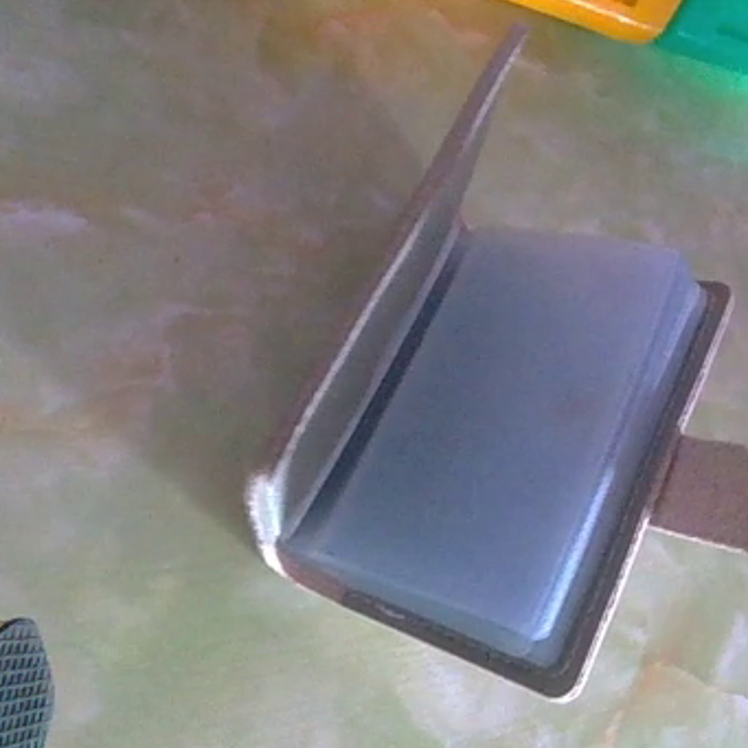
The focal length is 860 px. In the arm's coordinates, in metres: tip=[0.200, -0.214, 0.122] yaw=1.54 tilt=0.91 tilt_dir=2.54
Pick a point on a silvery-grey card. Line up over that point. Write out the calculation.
Silvery-grey card: pixel (499, 413)
Going straight down, the gripper lands at: (150, 573)
Offset right in the image ≈ 0.059 m
Offset up in the image ≈ 0.035 m
Image right, in the arm's axes = (cos(yaw), sin(yaw)) = (cos(1.54), sin(1.54)) = (0.031, 1.000)
Image up, in the arm's axes = (-sin(yaw), cos(yaw)) = (-1.000, 0.031)
Move = offset right × image right + offset up × image up = 0.059 × (0.031, 1.000) + 0.035 × (-1.000, 0.031) = (-0.033, 0.060) m
Target = tip + move = (0.200, -0.214) + (-0.033, 0.060) = (0.167, -0.154) m
Length of the move = √((-0.033)² + 0.060²) = 0.068 m
Lined up already (within 0.02 m)? 0.068 ≥ 0.02, so no
